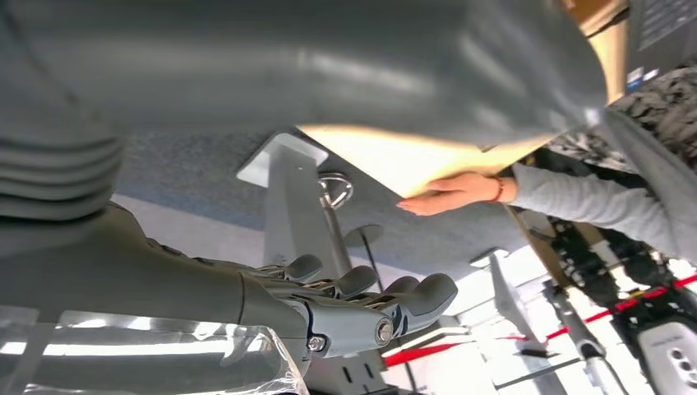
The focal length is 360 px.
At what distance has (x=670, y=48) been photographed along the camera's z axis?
18.64 inches

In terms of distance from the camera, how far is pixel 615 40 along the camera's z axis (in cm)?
43.5

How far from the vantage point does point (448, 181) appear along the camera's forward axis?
614 millimetres

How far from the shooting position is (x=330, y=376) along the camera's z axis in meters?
1.046

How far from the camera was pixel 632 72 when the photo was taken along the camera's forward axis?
19.43 inches
